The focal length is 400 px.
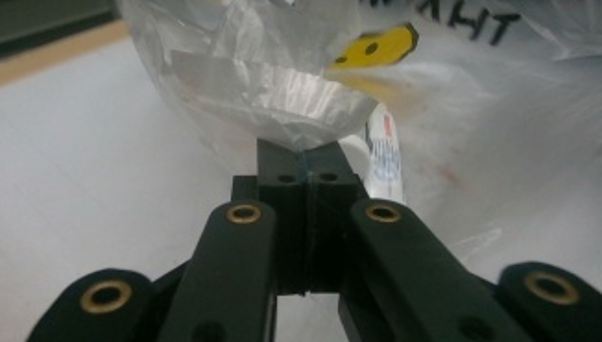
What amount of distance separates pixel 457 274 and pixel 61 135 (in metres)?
0.330

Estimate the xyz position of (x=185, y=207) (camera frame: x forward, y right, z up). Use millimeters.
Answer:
(259, -77, -25)

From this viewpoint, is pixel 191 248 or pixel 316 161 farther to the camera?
pixel 191 248

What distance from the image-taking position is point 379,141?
298 millimetres

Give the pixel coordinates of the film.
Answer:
(276, 76)

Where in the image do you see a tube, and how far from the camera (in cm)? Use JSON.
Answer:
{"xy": [385, 158], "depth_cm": 28.7}

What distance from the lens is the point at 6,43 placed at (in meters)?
1.378

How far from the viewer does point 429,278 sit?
6.2cm

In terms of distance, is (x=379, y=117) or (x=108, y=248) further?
(x=379, y=117)

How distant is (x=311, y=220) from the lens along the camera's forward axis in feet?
0.303

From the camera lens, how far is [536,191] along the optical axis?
288 millimetres

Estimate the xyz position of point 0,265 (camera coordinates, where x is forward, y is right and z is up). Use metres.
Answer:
(0.216, -0.174, -0.055)

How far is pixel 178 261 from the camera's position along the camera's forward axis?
228mm

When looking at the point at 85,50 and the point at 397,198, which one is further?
the point at 85,50

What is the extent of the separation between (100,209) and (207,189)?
72mm

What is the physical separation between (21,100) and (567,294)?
0.413 metres

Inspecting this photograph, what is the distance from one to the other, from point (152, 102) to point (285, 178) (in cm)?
29.3

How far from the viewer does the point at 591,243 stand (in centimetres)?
25.7

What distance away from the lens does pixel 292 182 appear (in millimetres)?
93
